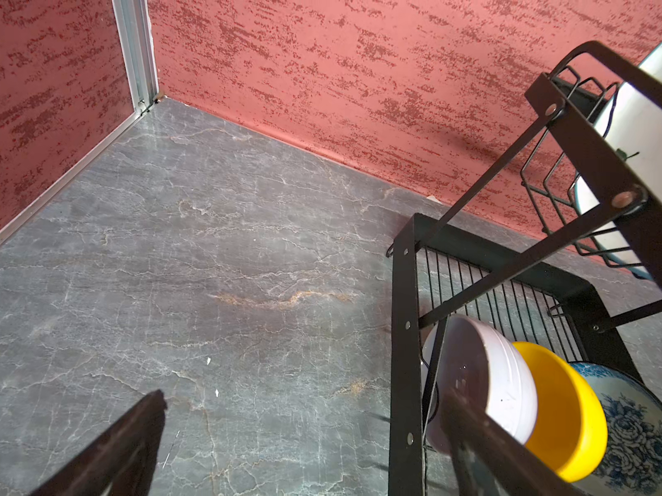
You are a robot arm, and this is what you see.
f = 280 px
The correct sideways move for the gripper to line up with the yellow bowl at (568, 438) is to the right.
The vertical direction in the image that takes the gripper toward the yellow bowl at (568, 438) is down.
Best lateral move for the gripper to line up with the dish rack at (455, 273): right.
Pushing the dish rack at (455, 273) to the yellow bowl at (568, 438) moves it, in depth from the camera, closer
